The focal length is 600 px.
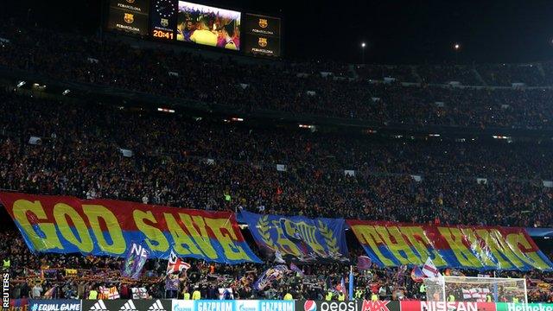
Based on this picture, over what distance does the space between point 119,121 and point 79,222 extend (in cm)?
1628

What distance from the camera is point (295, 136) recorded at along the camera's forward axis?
59.1 metres

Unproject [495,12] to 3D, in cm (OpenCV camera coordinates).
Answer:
(2397, -1565, 6569)

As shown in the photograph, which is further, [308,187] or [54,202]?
[308,187]

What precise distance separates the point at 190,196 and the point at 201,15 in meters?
21.0

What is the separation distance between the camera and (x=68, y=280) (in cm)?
2928

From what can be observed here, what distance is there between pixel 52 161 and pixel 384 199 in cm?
2668

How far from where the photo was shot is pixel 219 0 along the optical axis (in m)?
62.7

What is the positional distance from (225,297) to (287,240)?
1278 centimetres

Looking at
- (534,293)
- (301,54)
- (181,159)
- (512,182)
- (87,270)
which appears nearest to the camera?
(87,270)

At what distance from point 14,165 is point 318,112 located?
28.6m

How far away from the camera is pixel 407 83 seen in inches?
2608

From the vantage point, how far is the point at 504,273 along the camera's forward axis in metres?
45.3

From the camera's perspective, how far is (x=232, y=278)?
114 ft

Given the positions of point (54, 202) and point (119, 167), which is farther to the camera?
point (119, 167)

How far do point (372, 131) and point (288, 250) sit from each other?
925 inches

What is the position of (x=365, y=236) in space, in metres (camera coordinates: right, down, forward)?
(6.64, 6.05, 44.97)

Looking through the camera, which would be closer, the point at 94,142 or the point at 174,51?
the point at 94,142

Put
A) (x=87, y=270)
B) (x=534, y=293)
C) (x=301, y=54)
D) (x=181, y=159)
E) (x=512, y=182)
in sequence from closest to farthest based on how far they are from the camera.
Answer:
(x=87, y=270), (x=534, y=293), (x=181, y=159), (x=512, y=182), (x=301, y=54)

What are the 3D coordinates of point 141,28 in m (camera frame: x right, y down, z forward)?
(-12.12, -11.35, 53.81)

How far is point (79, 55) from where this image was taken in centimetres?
4947

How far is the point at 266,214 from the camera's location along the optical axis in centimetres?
4328

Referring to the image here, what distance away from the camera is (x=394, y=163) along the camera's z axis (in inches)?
2280
